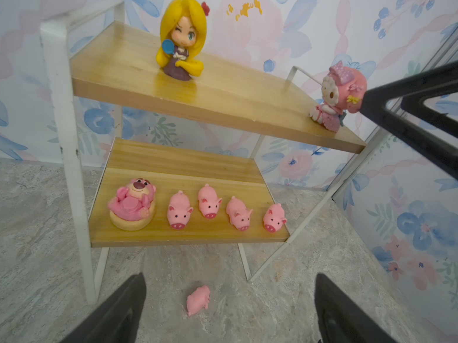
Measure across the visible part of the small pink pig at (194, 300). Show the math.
Real size ≈ 4.2 cm
Opposite edges: (186, 305), (209, 294)
Size in pixels = √((209 − 186)² + (305 − 294)²) = 25 px
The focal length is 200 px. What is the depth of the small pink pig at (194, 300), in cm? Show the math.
Distance from the camera = focal length × real size ÷ size in pixels = 200 × 4.2 ÷ 25 = 33.6 cm
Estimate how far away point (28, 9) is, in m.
0.323
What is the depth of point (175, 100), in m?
0.148
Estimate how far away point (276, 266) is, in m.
0.472
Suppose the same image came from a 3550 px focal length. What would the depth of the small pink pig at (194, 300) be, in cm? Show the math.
Distance from the camera = focal length × real size ÷ size in pixels = 3550 × 4.2 ÷ 25 = 596.4 cm
